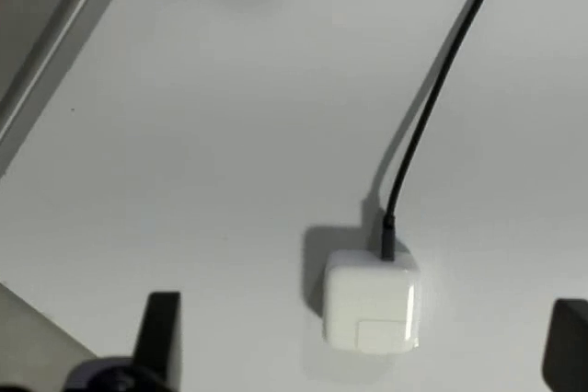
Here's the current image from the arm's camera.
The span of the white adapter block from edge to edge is 0.046 m.
